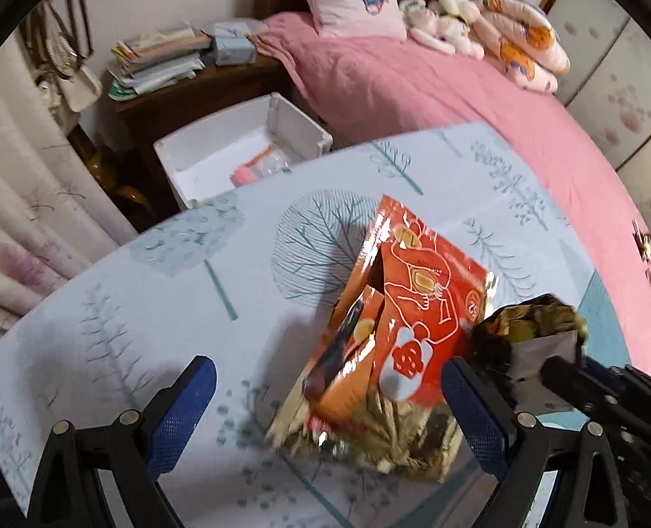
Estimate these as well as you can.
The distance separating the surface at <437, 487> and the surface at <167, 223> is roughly 24.5 centimeters.
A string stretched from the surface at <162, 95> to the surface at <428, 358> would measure 72.9 centimeters.
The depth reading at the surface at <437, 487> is 12.1 centimeters.
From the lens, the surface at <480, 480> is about 12.5 centimeters away.
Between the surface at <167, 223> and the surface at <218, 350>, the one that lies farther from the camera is the surface at <167, 223>.
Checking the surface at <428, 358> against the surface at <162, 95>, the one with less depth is the surface at <428, 358>.
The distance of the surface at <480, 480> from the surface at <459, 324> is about 11.5 centimeters.
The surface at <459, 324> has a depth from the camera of 14.7 centimeters.
